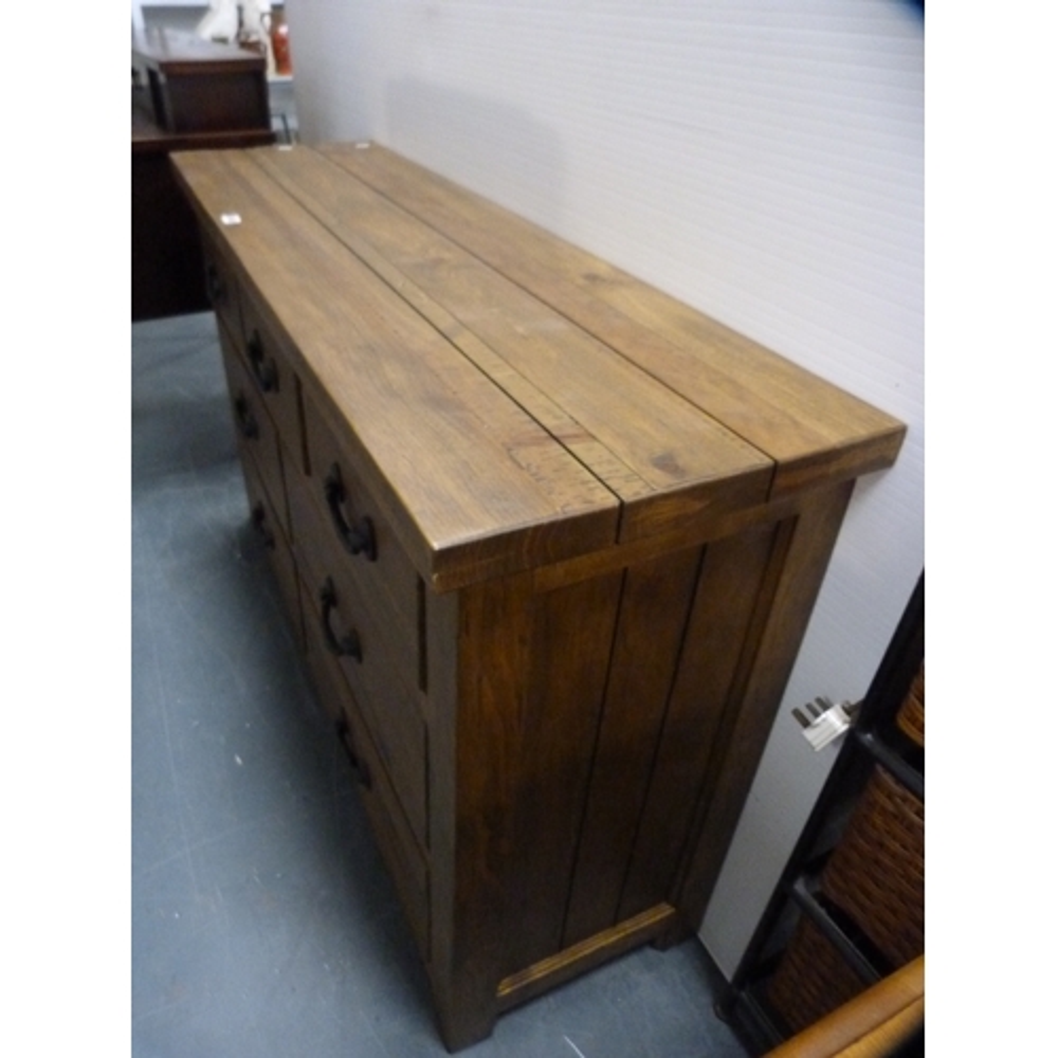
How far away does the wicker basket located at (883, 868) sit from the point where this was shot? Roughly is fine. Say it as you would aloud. One hundred twenty-one centimetres.
